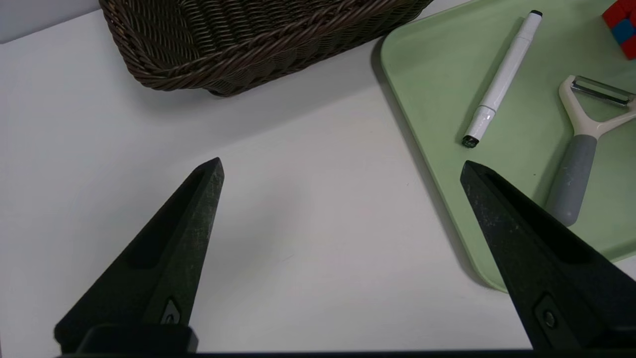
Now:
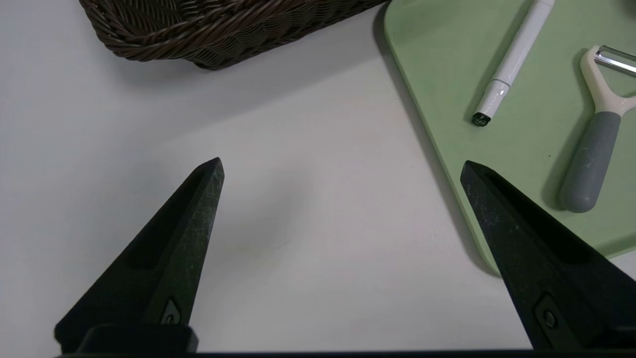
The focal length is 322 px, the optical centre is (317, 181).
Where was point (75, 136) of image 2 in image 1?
[96, 157]
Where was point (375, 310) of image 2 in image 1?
[375, 320]
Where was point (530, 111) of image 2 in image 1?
[515, 134]
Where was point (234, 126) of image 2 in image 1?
[244, 147]
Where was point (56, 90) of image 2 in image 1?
[80, 115]
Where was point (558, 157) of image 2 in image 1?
[543, 176]
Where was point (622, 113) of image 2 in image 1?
[598, 136]
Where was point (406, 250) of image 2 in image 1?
[404, 263]
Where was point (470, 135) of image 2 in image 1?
[460, 156]
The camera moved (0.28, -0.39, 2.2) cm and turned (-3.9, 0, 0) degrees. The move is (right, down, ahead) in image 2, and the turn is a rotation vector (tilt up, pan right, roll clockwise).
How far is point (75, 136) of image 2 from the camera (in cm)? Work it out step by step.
Same point in image 1: (96, 157)
Lens distortion: small
With the camera's turn undone = (96, 157) rotated by (3.9, 0, 0) degrees = (94, 135)
Shift in x = 94 − 75 = 19 px
Pixels from centre = 94 − 317 = -223 px
Depth = (focal length × move right − pixels from centre × move ahead) ÷ shift = (322 × 0.28 − (-223) × 2.2) ÷ 19 = (90.16 − (-490.6)) ÷ 19 = 580.76 ÷ 19 = 30.6 cm
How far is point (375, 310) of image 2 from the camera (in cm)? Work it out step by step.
Same point in image 1: (375, 320)
Lens distortion: small
With the camera's turn undone = (375, 320) rotated by (3.9, 0, 0) degrees = (373, 295)
Shift in y = 295 − 310 = -15 px
Pixels from centre = 295 − 181 = 114 px
Depth = (focal length × move down − pixels from centre × move ahead) ÷ shift = (322 × (-0.39) − 114 × 2.2) ÷ (-15) = (-125.58 − 250.8) ÷ (-15) = -376.38 ÷ (-15) = 25.1 cm
